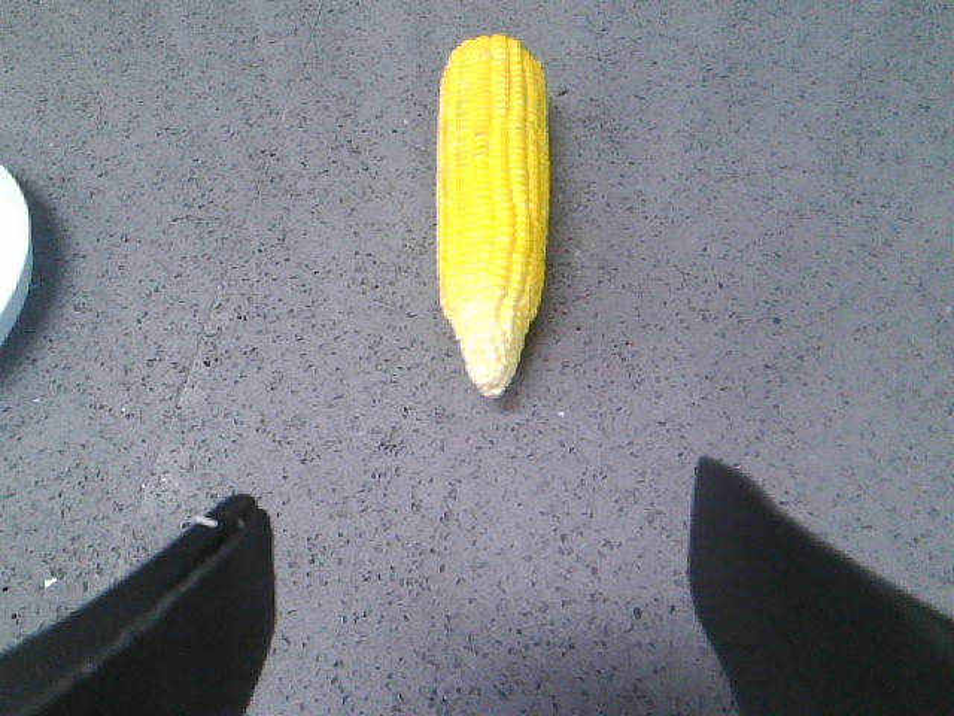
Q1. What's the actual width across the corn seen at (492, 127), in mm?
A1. 45 millimetres

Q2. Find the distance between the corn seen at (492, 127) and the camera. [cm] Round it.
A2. 31 centimetres

